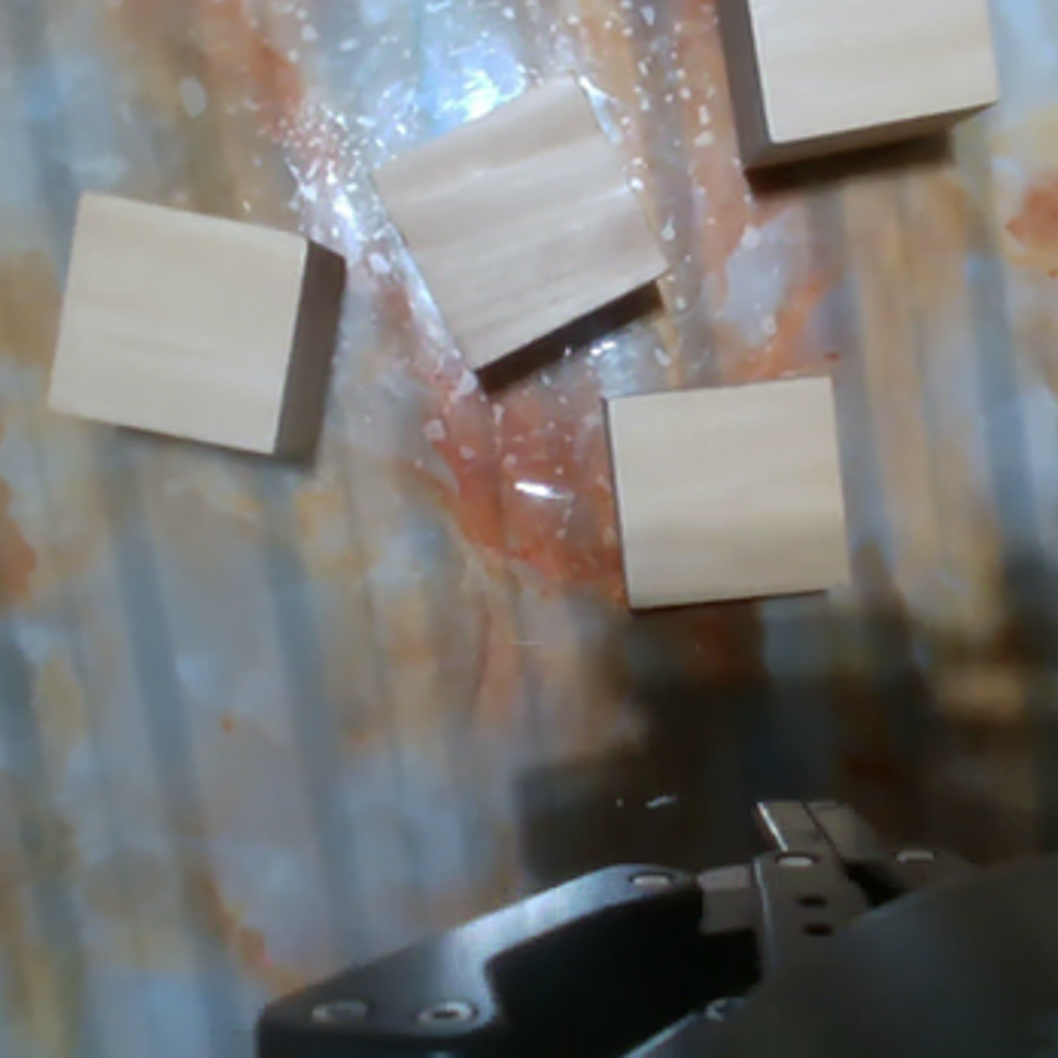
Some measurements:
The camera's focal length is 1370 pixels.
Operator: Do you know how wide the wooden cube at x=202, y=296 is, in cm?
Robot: 7.2 cm
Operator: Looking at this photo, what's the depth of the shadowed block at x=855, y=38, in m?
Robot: 0.357 m
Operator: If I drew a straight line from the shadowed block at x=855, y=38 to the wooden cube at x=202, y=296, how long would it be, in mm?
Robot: 183 mm
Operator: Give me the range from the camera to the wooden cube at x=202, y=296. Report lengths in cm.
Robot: 36.2 cm
